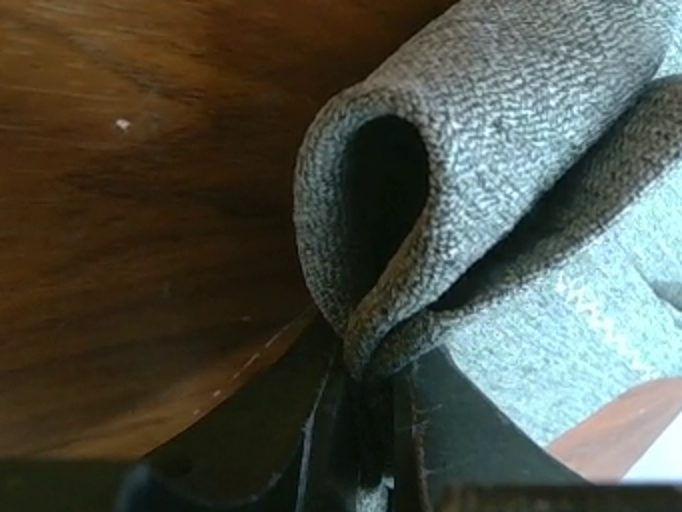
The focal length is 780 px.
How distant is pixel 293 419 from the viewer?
0.291 ft

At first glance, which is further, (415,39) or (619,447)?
(619,447)

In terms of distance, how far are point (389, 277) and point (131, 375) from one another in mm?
52

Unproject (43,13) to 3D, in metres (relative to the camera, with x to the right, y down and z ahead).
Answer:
(-0.031, -0.025, 0.082)

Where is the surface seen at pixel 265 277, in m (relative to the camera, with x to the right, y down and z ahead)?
(-0.013, 0.003, 0.139)

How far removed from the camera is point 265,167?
119mm

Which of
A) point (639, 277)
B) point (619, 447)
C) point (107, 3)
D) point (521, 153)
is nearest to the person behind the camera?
point (107, 3)

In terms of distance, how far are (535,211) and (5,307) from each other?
3.05 inches

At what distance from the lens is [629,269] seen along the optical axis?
0.206 meters

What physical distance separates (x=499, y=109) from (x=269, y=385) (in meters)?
0.047

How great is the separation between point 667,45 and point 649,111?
1.3 cm

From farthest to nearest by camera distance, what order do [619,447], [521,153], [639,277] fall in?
[619,447] → [639,277] → [521,153]

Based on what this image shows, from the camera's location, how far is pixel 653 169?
11.8 centimetres

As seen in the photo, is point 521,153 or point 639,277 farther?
point 639,277

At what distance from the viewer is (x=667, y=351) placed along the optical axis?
236mm

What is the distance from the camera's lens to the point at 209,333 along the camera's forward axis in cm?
14.1

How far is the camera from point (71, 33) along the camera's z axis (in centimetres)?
8.6

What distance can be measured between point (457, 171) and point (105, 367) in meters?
0.067

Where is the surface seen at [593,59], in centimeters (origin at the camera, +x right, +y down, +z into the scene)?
(3.8, -2.9, 11.1)

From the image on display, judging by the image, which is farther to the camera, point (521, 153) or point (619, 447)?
point (619, 447)

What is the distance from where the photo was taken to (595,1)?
0.368 feet

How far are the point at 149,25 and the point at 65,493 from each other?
0.067 metres

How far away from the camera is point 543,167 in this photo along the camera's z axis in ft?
0.363
